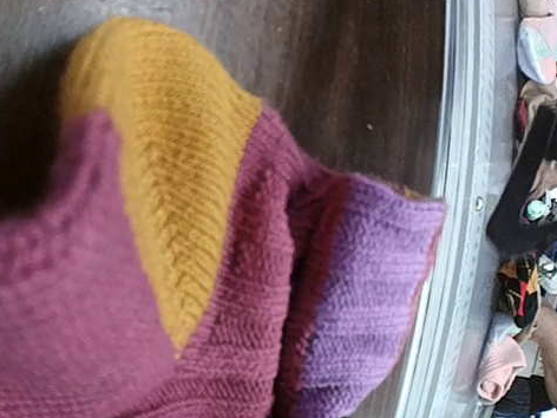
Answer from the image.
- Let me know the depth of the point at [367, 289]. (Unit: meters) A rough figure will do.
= 0.07
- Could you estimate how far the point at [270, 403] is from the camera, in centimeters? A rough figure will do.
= 7
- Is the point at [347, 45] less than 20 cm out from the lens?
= Yes
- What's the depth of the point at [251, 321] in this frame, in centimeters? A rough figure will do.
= 7
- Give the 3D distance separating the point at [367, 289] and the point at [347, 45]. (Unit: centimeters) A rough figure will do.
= 7
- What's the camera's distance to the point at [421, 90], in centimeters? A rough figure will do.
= 15
